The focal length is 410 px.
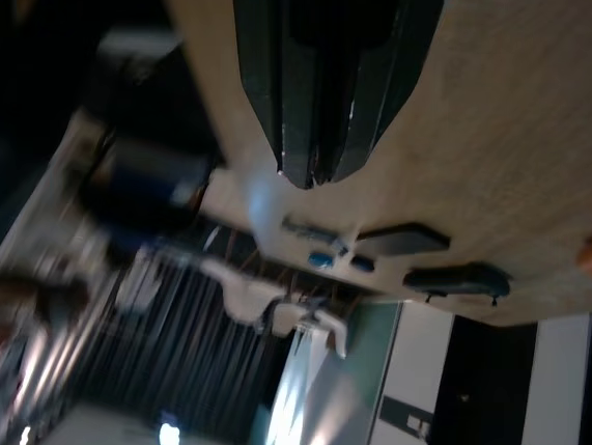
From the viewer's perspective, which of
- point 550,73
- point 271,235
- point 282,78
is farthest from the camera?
point 271,235

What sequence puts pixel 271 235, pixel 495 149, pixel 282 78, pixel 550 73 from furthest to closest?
pixel 271 235 > pixel 495 149 > pixel 550 73 > pixel 282 78

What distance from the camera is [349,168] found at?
0.301 ft

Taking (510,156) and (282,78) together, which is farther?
(510,156)

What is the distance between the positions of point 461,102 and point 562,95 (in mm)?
65

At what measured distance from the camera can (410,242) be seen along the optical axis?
0.626 meters

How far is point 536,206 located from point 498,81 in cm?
20.7

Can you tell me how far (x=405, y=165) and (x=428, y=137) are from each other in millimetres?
65

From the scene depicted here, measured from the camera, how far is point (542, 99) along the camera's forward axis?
0.952ft

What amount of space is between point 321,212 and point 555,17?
0.452 m

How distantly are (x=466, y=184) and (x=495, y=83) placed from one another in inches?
6.47

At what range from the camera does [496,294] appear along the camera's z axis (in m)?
0.671

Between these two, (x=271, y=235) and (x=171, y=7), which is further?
(x=271, y=235)

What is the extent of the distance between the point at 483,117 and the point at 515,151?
0.056 meters

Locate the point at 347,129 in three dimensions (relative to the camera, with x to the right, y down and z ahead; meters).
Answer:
(0.010, -0.018, 0.080)

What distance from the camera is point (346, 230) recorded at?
697mm

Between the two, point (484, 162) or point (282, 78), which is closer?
point (282, 78)

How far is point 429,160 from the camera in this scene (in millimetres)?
416

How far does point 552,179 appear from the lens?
386mm

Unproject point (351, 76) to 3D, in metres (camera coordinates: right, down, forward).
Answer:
(0.009, -0.025, 0.069)

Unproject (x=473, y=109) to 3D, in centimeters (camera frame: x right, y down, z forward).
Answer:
(13.8, -8.8, 32.4)

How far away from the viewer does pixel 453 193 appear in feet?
1.530

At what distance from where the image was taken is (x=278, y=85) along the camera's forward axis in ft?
0.237
